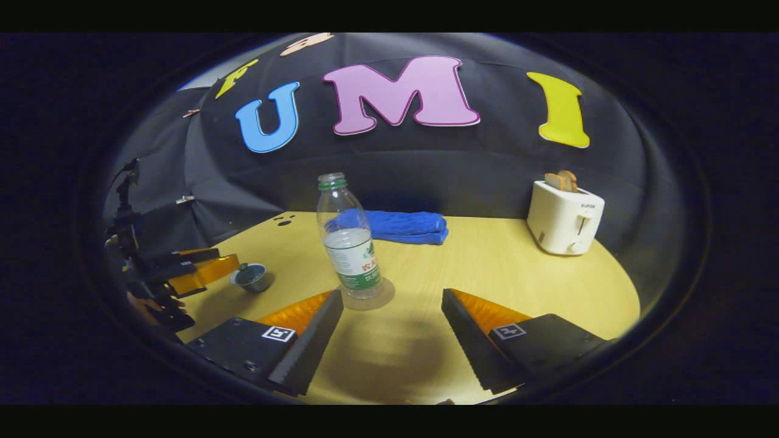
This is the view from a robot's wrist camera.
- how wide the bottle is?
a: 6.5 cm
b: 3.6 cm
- a
